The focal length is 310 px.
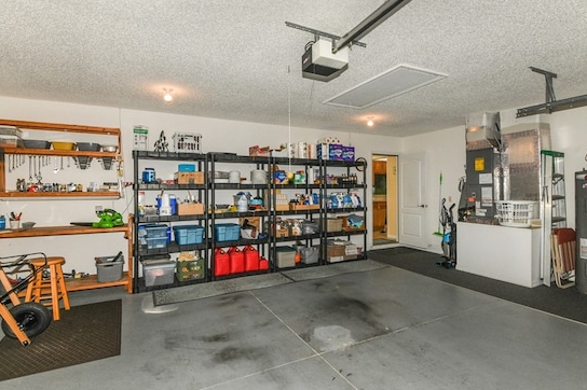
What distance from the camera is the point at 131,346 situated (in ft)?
9.62

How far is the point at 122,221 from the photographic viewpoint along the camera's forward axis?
4.65 m

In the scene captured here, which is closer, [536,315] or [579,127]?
[536,315]

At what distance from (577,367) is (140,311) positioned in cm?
412

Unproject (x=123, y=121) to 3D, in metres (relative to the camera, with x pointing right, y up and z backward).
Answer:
(-2.58, 1.14, -4.95)

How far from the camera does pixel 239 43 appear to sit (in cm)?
269

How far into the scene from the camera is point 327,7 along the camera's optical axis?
6.79 feet

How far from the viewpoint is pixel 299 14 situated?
2.19m

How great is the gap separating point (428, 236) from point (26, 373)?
6510mm

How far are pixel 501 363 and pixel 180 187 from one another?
4.33 meters

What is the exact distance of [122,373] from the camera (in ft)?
8.30

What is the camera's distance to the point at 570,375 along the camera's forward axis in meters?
2.24

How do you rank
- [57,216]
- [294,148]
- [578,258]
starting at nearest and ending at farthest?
[578,258], [57,216], [294,148]

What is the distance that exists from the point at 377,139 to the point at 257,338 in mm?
5382

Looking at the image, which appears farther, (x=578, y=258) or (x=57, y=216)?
(x=57, y=216)

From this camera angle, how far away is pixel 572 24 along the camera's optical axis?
2.19 m

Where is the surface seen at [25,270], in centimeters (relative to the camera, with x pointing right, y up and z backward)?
(-317, -89, -400)

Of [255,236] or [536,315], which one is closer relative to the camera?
[536,315]

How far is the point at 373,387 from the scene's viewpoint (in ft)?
7.30

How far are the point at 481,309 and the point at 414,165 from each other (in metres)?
4.14

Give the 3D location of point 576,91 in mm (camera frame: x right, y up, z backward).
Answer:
(3661, 1346, -3774)

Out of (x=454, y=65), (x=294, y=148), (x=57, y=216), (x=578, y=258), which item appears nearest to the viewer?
(x=454, y=65)

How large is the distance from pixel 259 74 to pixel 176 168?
8.55ft
